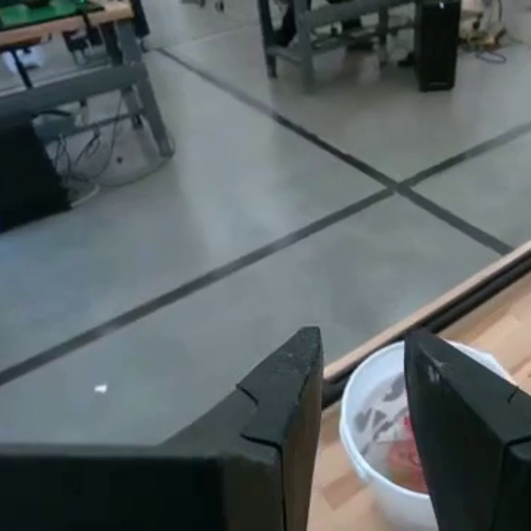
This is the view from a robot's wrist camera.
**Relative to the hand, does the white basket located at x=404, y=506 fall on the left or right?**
The white basket located at x=404, y=506? right.

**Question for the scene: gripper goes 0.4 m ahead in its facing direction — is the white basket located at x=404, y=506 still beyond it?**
No.

